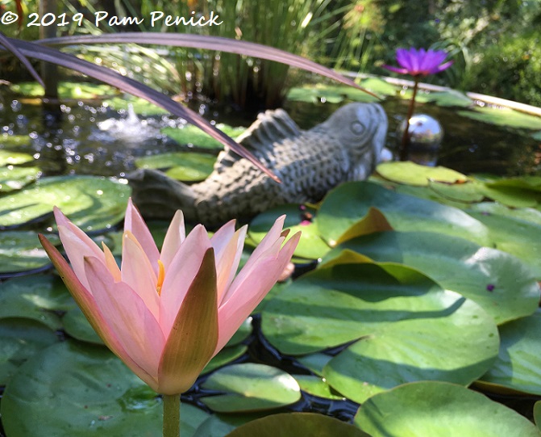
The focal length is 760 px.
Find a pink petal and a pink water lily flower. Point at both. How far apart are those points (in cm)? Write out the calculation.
Pink petal: at (91, 308), depth: about 33.0 cm
Pink water lily flower: at (168, 292), depth: about 33.5 cm
Offset across the image: about 3.3 cm
Depth offset = 33.5 - 33.0 = 0.5 cm
Total distance = sqrt(offset across the image^2 + depth offset^2) = sqrt(3.3^2 + 0.5^2) = 3.3 cm
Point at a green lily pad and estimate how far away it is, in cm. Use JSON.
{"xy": [382, 328], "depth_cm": 48.7}
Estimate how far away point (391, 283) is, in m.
0.52
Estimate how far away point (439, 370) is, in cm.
45.4
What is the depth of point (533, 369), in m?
0.47
